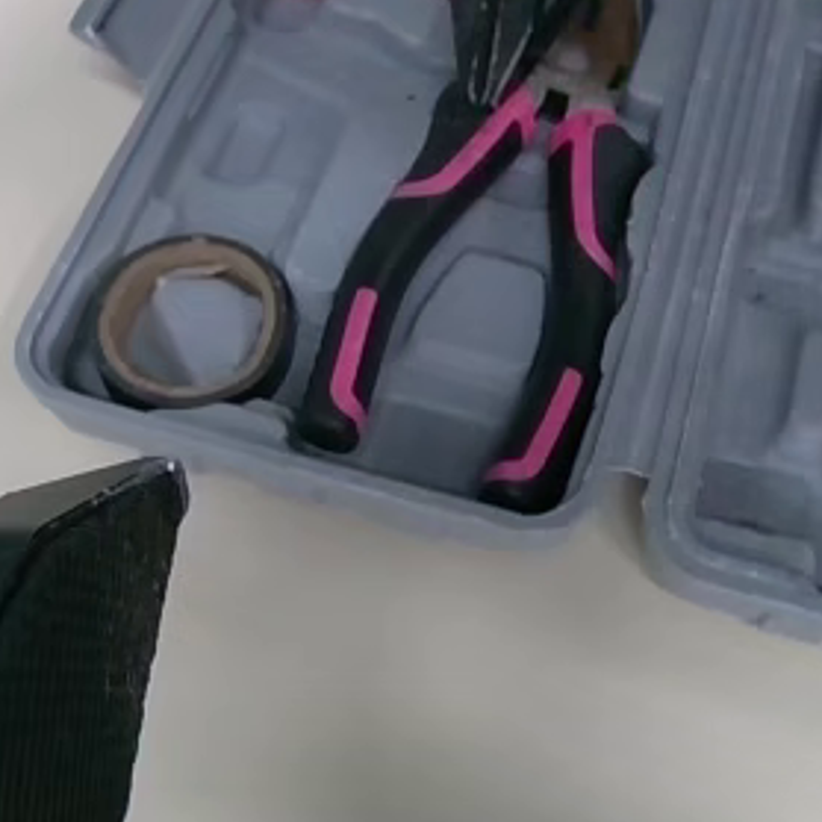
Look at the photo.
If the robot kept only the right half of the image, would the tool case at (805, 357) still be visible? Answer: yes
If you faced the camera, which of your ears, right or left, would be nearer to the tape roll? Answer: right
